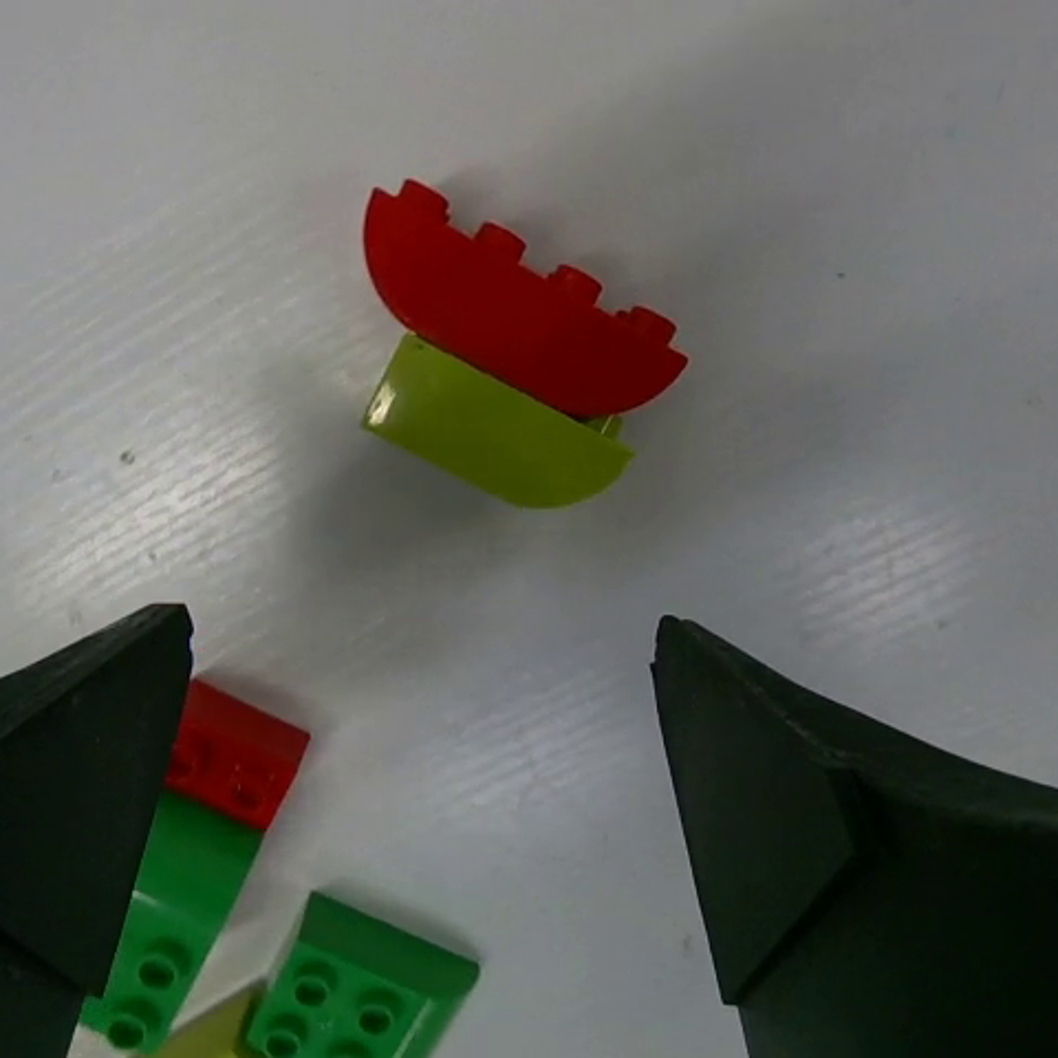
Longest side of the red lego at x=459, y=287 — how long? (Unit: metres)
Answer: 0.060 m
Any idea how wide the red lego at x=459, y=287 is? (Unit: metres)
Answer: 0.019 m
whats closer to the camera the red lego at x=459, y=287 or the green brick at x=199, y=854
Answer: The red lego
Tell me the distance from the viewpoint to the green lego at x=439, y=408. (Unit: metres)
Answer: 0.157 m
